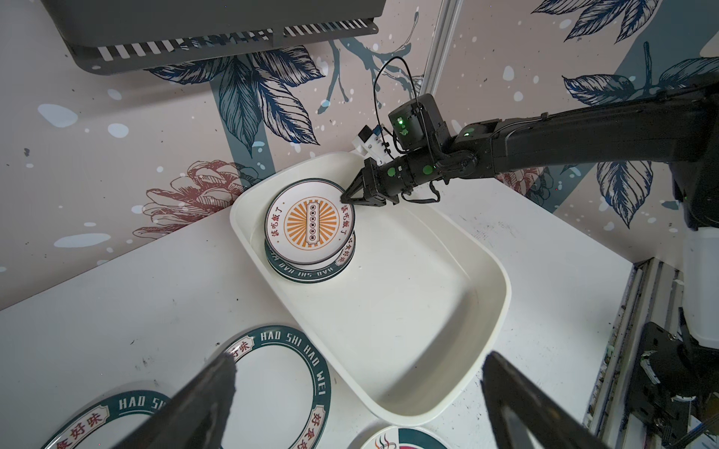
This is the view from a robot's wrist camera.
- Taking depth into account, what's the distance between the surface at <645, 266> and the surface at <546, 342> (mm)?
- 404 mm
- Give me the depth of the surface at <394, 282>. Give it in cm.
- 49 cm
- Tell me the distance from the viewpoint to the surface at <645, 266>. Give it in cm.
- 61 cm
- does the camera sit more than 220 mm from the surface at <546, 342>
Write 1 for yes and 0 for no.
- 1
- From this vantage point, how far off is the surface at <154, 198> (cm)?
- 48 cm
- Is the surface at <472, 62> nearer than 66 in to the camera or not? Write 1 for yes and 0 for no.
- 1
